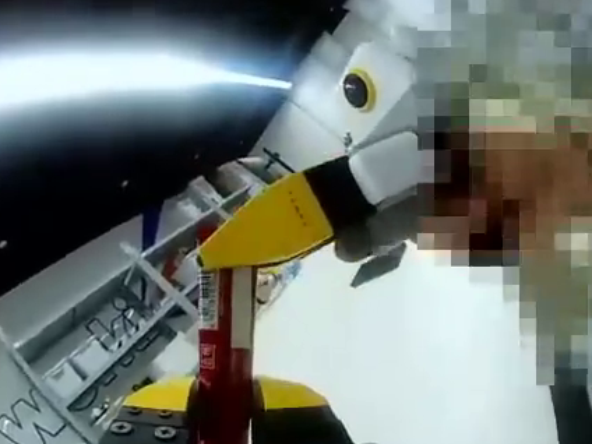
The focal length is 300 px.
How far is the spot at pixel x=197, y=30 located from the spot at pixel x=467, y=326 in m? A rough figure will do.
~2.9 meters
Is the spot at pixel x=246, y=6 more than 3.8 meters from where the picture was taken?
nope
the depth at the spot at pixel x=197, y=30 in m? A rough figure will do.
~2.2 meters
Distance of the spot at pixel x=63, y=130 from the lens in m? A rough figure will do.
~1.7 meters
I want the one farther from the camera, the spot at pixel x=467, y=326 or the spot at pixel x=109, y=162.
the spot at pixel x=109, y=162
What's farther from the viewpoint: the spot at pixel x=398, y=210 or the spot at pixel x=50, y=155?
the spot at pixel x=50, y=155
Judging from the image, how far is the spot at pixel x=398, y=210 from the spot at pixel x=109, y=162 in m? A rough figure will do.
~3.1 meters
